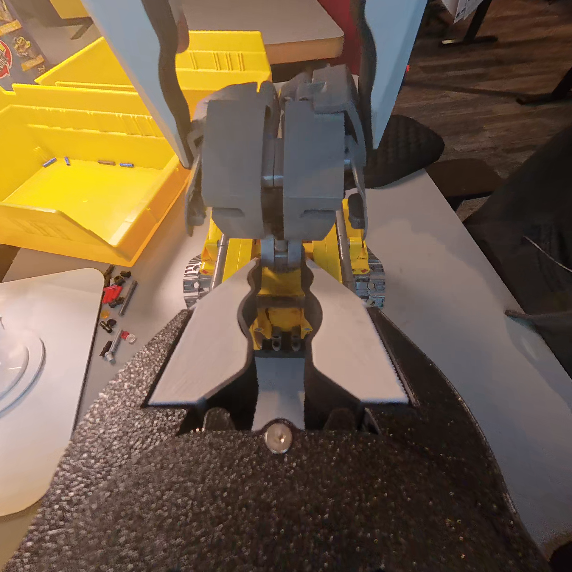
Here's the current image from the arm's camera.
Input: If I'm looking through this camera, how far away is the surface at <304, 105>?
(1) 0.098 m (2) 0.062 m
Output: 1
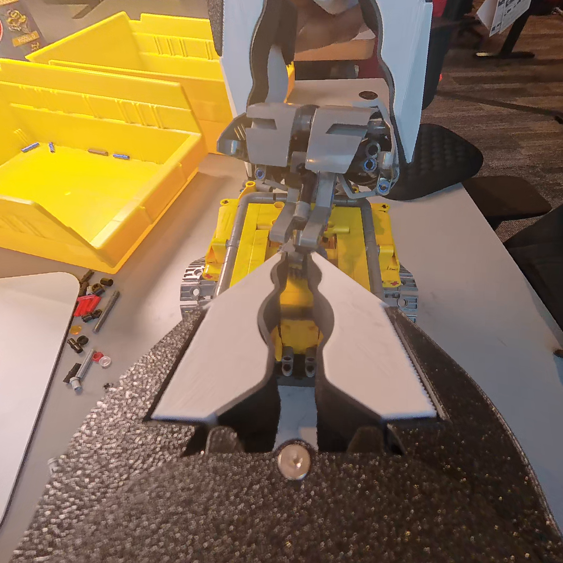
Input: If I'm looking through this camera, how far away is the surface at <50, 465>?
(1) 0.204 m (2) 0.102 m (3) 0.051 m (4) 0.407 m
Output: 1
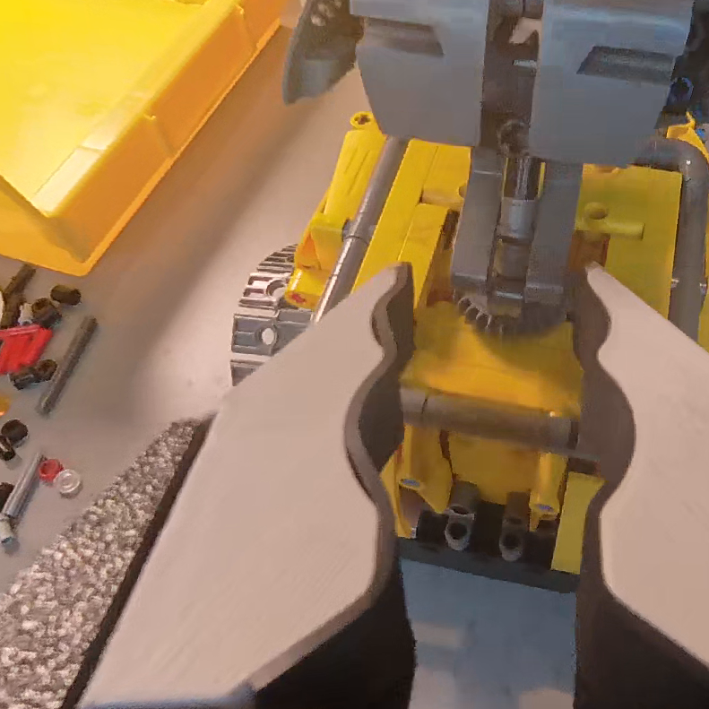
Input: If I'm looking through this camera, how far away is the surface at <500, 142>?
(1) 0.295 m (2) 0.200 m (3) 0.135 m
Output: 3
